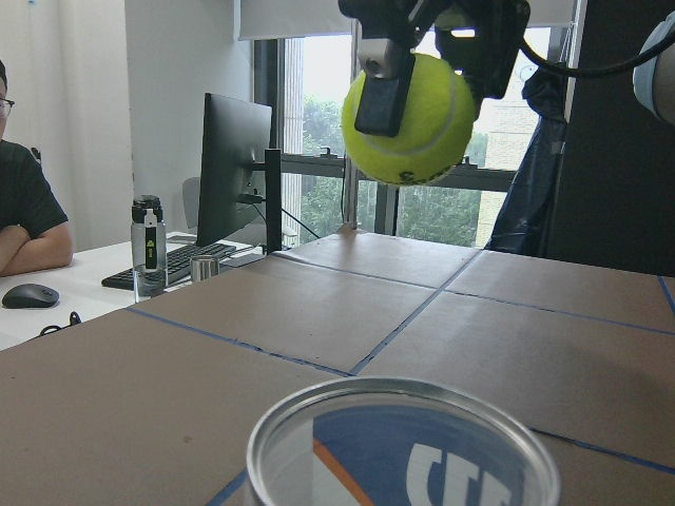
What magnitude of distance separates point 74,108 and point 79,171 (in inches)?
11.30

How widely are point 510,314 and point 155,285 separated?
701 mm

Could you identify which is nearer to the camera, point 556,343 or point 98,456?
point 98,456

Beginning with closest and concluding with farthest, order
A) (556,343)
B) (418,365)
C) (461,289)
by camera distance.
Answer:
(418,365) → (556,343) → (461,289)

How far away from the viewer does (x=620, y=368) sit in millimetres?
652

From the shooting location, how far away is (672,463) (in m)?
0.460

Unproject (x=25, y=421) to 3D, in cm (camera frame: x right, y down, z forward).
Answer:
(-30.6, 16.2, 47.8)

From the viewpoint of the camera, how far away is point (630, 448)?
48.0cm

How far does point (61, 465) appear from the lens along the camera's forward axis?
41.9 cm

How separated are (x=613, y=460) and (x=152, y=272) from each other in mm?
862

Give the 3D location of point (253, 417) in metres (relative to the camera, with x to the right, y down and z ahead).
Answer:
(-0.086, 0.166, 0.502)

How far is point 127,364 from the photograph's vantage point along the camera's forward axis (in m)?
0.600

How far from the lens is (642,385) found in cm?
60.9

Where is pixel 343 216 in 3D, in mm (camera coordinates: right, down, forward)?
(15, -115, 1440)

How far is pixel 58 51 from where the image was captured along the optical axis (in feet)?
7.234

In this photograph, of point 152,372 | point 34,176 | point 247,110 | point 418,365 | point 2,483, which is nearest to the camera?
point 2,483

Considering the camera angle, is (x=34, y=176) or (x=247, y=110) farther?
(x=34, y=176)

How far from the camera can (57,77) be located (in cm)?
222.6

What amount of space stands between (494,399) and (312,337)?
0.262 metres

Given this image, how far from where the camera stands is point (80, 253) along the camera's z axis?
1417 millimetres

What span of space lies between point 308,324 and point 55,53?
84.86 inches

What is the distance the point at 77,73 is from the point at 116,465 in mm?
2257

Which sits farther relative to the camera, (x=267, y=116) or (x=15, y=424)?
(x=267, y=116)
